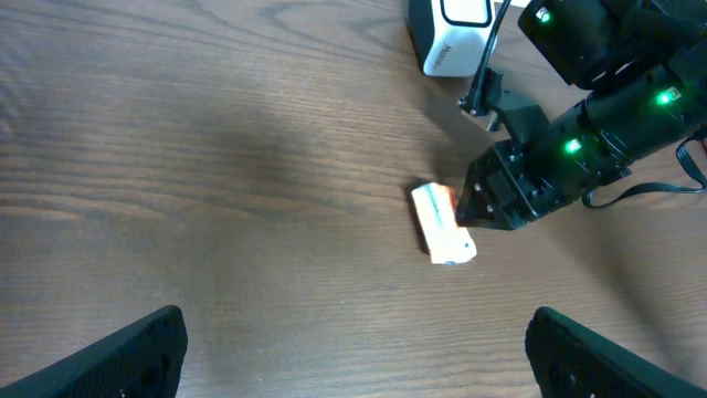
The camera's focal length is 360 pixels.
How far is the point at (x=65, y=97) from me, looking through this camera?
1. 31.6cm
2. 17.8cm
1
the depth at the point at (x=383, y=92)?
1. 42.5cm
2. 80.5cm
1
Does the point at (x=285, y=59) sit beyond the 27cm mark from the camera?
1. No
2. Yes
2
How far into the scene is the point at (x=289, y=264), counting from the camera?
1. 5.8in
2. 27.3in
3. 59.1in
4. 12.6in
4
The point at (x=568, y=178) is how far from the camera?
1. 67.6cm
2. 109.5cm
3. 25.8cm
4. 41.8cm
3
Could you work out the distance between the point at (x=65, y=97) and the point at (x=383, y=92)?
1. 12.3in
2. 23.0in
1
